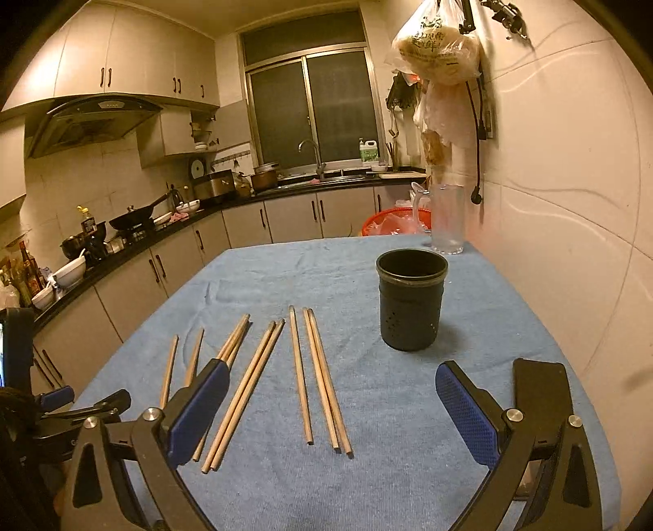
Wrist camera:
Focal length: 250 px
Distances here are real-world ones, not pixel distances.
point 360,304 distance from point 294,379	166 mm
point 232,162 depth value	1976 mm
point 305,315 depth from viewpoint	373 mm
